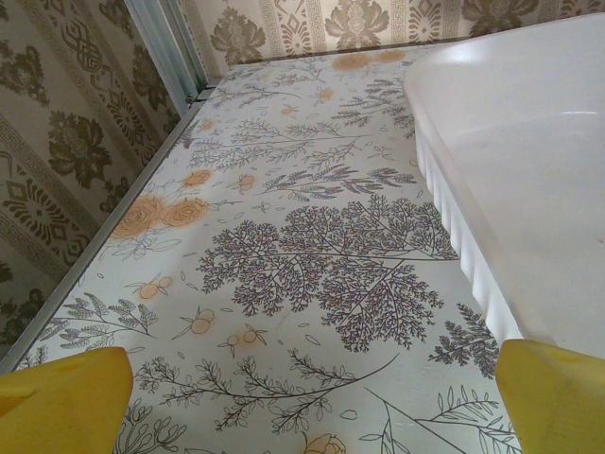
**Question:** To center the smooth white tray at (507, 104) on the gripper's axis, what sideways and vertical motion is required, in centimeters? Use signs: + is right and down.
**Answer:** 13.4, -3.9

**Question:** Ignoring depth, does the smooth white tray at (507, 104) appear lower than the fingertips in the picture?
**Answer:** no

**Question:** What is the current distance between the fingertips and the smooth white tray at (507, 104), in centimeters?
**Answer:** 23.6

